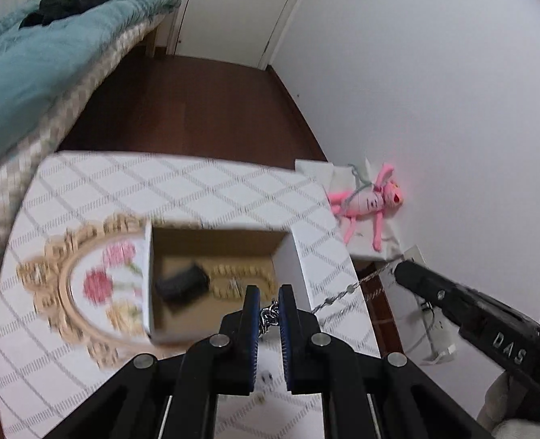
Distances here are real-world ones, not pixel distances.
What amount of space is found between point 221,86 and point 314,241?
1582 millimetres

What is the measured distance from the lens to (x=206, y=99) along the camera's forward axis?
4.587 ft

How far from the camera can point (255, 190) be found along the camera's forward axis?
434mm

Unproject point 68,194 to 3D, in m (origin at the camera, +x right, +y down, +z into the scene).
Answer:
(-0.311, -0.042, 0.287)

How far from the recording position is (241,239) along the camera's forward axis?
1.012 feet

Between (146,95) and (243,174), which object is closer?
(243,174)

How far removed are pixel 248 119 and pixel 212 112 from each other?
0.218 metres

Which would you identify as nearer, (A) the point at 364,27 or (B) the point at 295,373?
(B) the point at 295,373

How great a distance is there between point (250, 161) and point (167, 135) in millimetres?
441

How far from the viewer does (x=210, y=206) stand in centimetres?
37.8

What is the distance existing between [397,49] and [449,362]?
4.037ft

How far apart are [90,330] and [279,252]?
26.9 centimetres

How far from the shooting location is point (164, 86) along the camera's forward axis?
1.337 m

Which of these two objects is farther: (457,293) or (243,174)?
(243,174)

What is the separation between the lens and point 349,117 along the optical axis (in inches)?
43.11

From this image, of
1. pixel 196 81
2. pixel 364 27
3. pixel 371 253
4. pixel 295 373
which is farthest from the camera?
pixel 196 81

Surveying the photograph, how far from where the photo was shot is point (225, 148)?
1179 millimetres

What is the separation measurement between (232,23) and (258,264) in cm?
212.7

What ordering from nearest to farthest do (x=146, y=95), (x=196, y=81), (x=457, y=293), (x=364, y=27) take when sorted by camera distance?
(x=457, y=293) → (x=364, y=27) → (x=146, y=95) → (x=196, y=81)

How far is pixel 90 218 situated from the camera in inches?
11.25

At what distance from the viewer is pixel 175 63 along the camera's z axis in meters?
1.596

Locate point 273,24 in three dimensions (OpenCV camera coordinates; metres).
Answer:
(0.032, -1.690, 1.647)

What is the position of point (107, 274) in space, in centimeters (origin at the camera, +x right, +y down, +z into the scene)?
(-20.4, 6.8, 25.6)
